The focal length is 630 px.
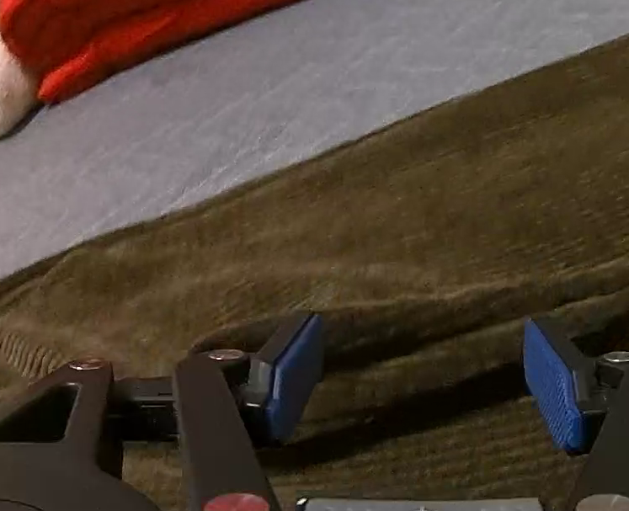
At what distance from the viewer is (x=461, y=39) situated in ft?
1.80

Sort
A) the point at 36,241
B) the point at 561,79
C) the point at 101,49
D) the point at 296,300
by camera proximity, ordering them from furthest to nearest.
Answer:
the point at 101,49 → the point at 36,241 → the point at 561,79 → the point at 296,300

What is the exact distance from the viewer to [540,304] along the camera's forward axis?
254 millimetres

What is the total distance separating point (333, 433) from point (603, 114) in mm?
253

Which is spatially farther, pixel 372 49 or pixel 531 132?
pixel 372 49

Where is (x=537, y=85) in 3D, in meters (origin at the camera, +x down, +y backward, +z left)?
(-0.118, -0.406, -0.154)

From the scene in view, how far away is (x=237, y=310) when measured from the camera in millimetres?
351

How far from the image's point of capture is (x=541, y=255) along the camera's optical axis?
0.30m

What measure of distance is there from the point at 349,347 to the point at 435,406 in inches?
1.72

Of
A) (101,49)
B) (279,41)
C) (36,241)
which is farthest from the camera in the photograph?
(101,49)

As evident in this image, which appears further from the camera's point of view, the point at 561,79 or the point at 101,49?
the point at 101,49

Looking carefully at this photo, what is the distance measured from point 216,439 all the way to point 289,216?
332mm

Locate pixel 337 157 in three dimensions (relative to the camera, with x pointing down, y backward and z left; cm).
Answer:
(-7.0, -44.3, -1.6)

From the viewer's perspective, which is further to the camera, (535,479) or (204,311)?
(204,311)

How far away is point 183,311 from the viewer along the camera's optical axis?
37.4 centimetres

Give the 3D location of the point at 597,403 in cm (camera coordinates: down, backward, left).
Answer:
(2.4, -8.9, -4.3)

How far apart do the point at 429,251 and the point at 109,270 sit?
245 millimetres

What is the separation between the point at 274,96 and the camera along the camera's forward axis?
0.62 m

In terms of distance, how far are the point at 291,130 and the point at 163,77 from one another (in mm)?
374

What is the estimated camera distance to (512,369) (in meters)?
0.25

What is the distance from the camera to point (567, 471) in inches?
8.52

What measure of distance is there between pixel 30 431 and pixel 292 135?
47.6cm

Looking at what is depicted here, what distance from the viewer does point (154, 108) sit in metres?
0.76
